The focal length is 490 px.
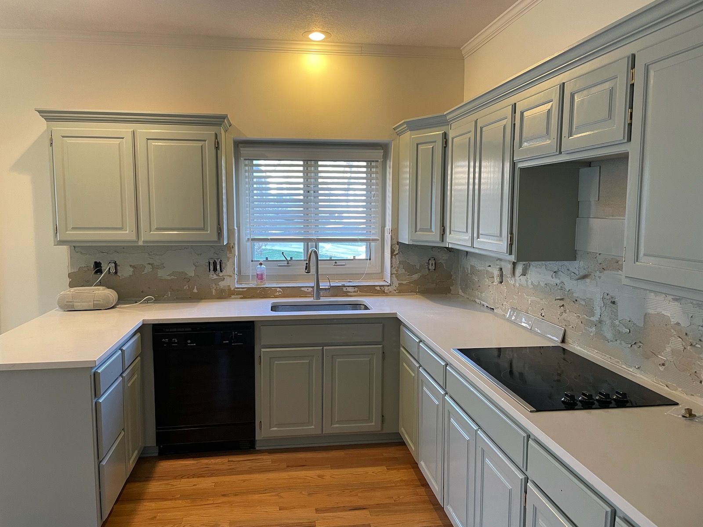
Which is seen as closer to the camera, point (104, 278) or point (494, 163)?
point (494, 163)

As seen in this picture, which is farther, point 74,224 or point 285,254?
point 285,254

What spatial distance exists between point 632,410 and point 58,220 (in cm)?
321

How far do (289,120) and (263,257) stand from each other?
3.42ft

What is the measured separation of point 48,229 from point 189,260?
962 millimetres

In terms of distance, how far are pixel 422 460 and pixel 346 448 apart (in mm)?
671

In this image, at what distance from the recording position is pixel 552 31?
8.40ft

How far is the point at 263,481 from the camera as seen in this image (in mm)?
2846

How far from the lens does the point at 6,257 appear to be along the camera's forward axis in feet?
11.1

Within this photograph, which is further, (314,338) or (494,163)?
(314,338)

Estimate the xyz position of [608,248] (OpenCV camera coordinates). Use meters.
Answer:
(1.10, -0.07, 2.12)

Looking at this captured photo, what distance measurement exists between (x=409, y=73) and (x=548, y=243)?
1.90 metres

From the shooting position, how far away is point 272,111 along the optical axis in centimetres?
351

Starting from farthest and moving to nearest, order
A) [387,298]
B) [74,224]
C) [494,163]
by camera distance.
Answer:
[387,298] → [74,224] → [494,163]

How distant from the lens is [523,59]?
2867 mm

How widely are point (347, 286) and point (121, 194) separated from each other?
1.67 meters

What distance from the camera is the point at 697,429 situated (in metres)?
1.48

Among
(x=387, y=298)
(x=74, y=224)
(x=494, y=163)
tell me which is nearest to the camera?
(x=494, y=163)

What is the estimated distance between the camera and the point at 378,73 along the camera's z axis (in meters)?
3.60

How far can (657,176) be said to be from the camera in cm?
143

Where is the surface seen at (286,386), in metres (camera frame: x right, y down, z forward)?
(-0.41, 0.78, 3.13)

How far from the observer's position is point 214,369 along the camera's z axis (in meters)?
3.06

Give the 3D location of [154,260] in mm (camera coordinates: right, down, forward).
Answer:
(-1390, -23, 3490)
